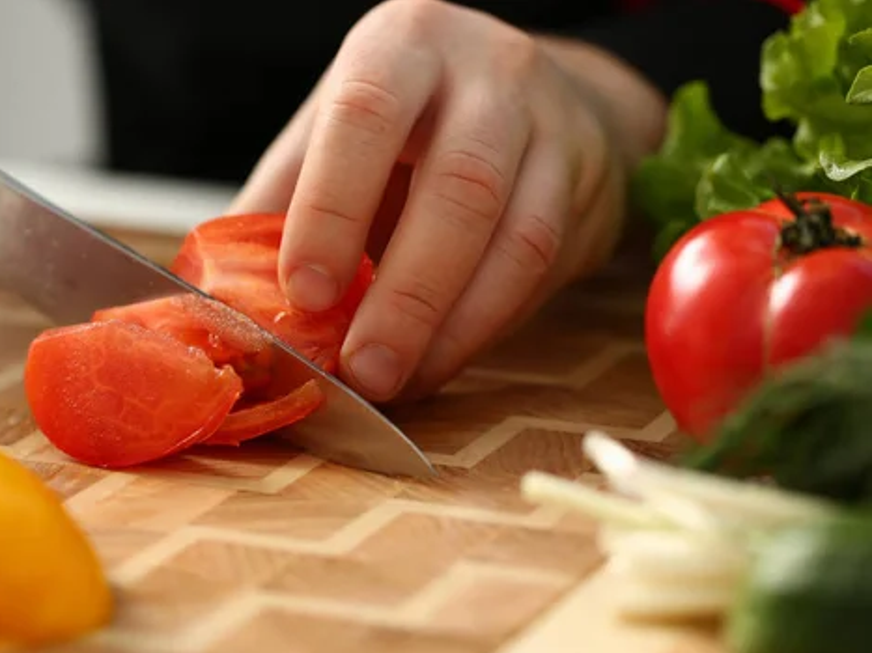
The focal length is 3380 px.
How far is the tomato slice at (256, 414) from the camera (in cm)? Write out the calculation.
Edge pixels: (204, 442), (322, 393)
Physical size ≈ 2.9 cm
Size in pixels = √((322 − 204)² + (442 − 393)²) = 128 px
Depth = focal length × physical size / size in pixels = 3380 × 2.9 / 128 = 76.6 cm
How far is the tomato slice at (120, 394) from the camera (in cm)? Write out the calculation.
Edge pixels: (25, 391), (241, 391)
Physical size ≈ 4.8 cm
Size in pixels = 241 − 25 = 216 px
Depth = focal length × physical size / size in pixels = 3380 × 4.8 / 216 = 75.1 cm
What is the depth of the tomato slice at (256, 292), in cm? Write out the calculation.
Edge pixels: (188, 234), (352, 316)
Physical size ≈ 4.3 cm
Size in pixels = √((352 − 188)² + (316 − 234)²) = 183 px
Depth = focal length × physical size / size in pixels = 3380 × 4.3 / 183 = 79.4 cm
